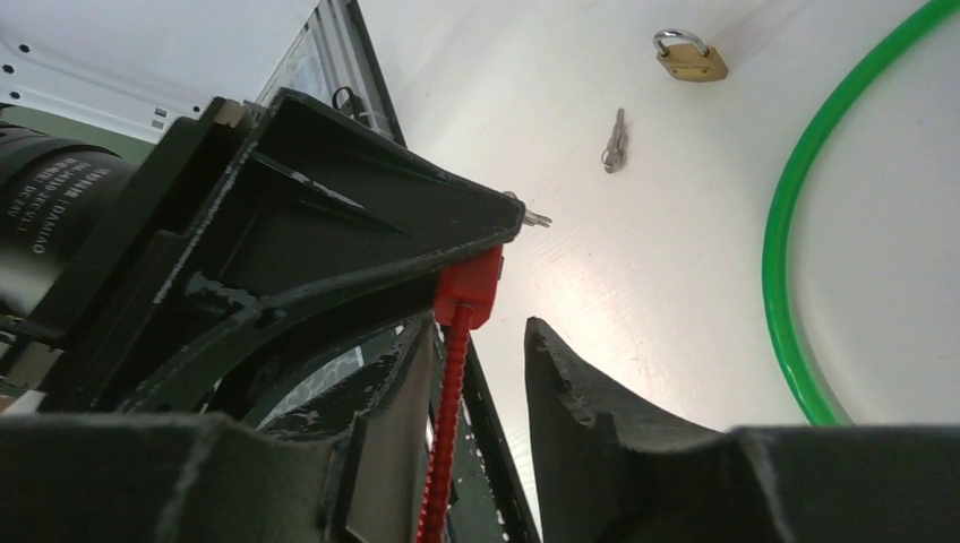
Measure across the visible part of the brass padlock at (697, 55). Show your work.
Physical span ≈ 3.8 cm
Edge pixels: (657, 55), (720, 55)
Apparent span = 720 - 657 = 63 px
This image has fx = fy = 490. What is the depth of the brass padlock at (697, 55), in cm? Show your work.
Depth = focal length * physical span / apparent span = 490 * 3.8 / 63 = 29.6 cm
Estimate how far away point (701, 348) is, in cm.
30.9
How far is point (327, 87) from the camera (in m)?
0.648
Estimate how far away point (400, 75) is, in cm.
55.8
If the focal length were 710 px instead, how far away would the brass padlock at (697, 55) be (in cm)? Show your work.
Depth = focal length * physical span / apparent span = 710 * 3.8 / 63 = 42.8 cm
